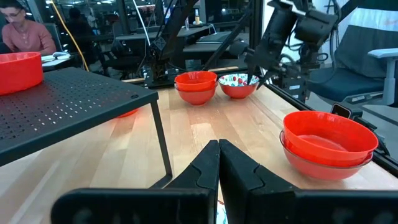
quick check: the point at (168,69) or the point at (201,55) closer to cam? Answer in a sentence.
When the point at (168,69) and the point at (201,55) are compared by distance to the camera, the closer is the point at (168,69).
Tell me if the point at (222,82) is farther away than the point at (307,40). (yes/no)
Yes.
how far away is the point at (329,97) from the camera in this shot
Report lengths in m. Answer in a sentence.
In camera coordinates, the point at (329,97) has a depth of 1.510 meters.
what is distance between the point at (39,153) and the point at (246,115)
Report lengths in m. Answer in a sentence.
Measured in 3D, the distance from the point at (39,153) to the point at (246,115) is 0.472 meters.
What's the z-distance of the point at (39,153) from the camera (m)? Answer in a sentence.
Along the camera's viewing axis, the point at (39,153) is 0.424 meters out.
